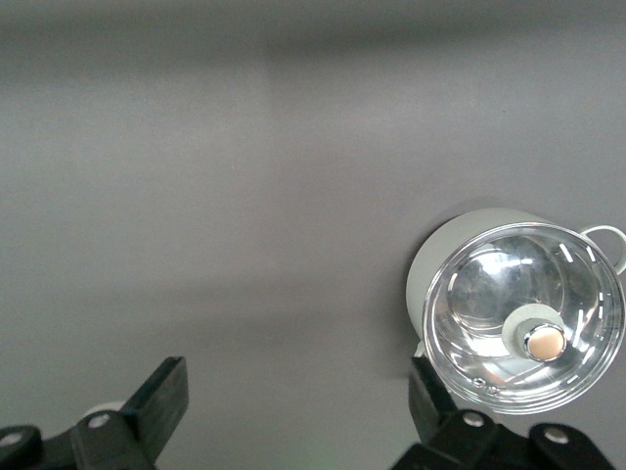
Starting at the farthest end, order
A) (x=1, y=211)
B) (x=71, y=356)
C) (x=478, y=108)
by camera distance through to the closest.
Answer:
(x=71, y=356)
(x=1, y=211)
(x=478, y=108)

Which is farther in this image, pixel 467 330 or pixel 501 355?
pixel 467 330

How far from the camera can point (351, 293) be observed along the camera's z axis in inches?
23.66

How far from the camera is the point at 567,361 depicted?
18.86 inches

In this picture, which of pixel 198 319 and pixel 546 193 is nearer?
pixel 546 193

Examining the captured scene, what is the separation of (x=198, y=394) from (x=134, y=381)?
11.4 centimetres

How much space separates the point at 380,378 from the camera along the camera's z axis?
0.625m

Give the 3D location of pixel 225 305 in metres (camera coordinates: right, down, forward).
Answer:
(-0.147, 0.114, 0.618)

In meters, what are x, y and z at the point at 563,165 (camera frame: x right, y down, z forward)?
(0.361, -0.102, 0.545)

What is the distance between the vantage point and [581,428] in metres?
0.618

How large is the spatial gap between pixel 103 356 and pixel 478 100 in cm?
73.2

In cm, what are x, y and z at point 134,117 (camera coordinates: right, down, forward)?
(-27.6, -18.0, 57.3)

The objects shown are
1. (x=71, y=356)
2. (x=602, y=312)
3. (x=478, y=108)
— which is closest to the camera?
(x=602, y=312)

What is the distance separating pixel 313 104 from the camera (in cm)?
55.3

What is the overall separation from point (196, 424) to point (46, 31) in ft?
2.201

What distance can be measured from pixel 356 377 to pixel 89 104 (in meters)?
0.603

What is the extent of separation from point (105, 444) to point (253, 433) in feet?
2.087

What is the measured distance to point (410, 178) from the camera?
1.848ft

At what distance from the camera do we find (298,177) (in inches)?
22.57

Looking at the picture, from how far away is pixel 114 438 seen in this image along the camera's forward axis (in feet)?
0.324

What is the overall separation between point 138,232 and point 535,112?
62.6 centimetres

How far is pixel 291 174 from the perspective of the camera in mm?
573

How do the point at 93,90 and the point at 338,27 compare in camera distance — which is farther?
the point at 93,90
